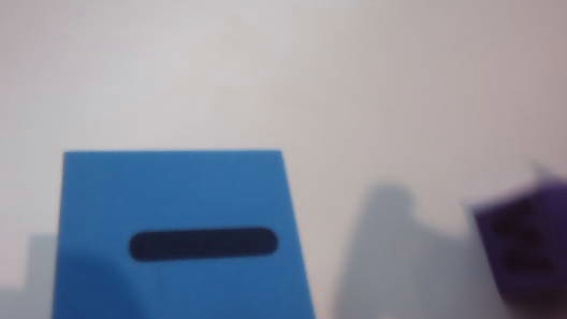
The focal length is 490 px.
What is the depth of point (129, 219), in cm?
10.1
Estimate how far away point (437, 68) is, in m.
0.308
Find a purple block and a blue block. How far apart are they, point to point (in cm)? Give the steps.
Purple block: at (522, 228), depth ≈ 24.1 cm
Blue block: at (184, 303), depth ≈ 9.4 cm
Offset in the image plane ≈ 15.2 cm
Depth offset = 24.1 - 9.4 = 14.7 cm
Straight-line distance = √(offset in the image plane² + depth offset²) = √(15.2² + 14.7²) = 21.1 cm
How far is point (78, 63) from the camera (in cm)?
26.4
